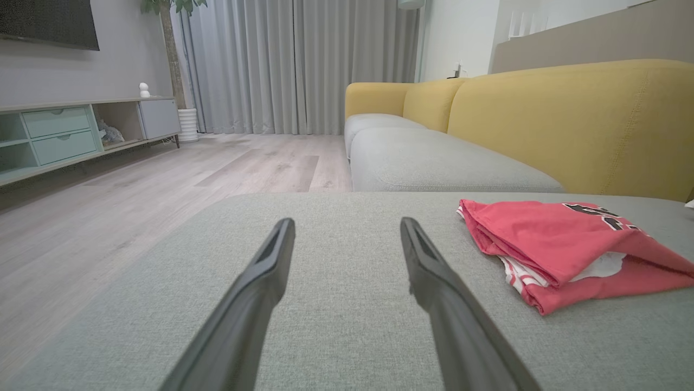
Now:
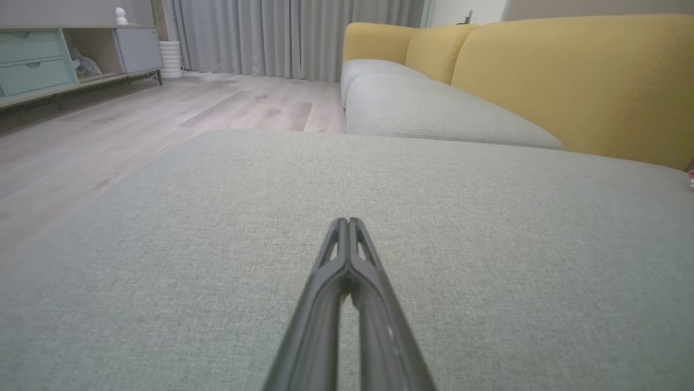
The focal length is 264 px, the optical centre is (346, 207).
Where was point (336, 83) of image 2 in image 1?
[340, 136]
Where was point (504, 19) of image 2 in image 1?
[491, 71]
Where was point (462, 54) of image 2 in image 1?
[455, 105]
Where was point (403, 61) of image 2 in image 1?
[401, 113]
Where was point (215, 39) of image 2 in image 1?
[228, 104]
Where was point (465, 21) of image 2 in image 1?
[455, 75]
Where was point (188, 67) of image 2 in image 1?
[204, 130]
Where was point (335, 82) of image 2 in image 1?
[339, 135]
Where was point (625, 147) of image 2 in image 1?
[623, 183]
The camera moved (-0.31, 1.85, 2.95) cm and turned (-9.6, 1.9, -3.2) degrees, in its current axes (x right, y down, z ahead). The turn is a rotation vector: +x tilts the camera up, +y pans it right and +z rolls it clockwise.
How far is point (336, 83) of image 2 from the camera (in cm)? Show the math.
Same point in image 1: (340, 136)
Lens distortion: small
Without the rotation = (340, 136) rotated by (9.6, -1.9, 3.2) degrees = (336, 85)
Parallax in y = 85 - 83 = 2 px, too small to triangulate
Depth ≈ 328.5 cm
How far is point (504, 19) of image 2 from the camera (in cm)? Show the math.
Same point in image 1: (491, 71)
Lens distortion: too large to triangulate
Depth ≈ 154.6 cm
